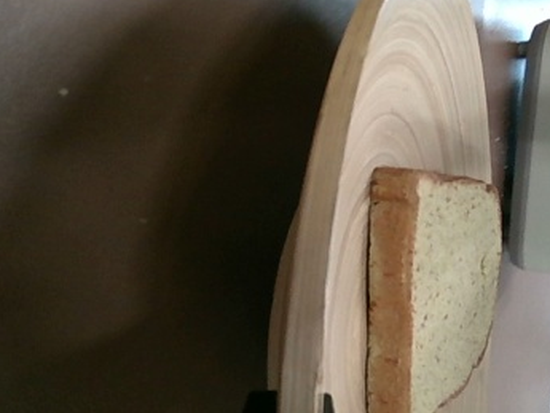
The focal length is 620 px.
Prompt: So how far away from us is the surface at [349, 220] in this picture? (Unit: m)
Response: about 0.207 m

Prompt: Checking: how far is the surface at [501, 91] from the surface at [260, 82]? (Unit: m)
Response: about 0.365 m

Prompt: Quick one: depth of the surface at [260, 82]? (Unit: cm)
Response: about 21.7 cm

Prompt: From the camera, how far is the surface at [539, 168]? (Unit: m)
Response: about 0.553 m

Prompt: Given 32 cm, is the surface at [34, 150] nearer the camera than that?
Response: yes

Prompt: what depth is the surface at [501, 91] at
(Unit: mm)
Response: about 517 mm

